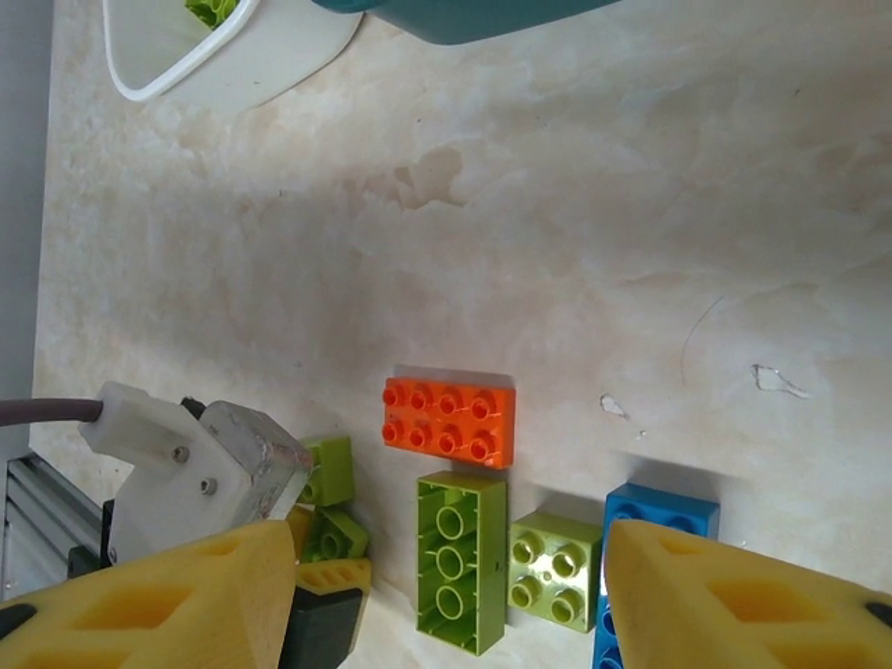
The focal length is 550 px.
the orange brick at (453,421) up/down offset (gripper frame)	57 millimeters down
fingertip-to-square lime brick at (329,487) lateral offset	57 millimeters to the left
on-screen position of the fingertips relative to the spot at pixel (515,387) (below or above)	below
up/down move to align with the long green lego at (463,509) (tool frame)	80 millimeters down
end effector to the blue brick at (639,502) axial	66 millimeters
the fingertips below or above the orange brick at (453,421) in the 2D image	below
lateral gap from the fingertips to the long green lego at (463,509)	6 millimeters to the right
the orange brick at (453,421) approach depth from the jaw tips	122 millimeters
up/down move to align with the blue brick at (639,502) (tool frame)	50 millimeters down
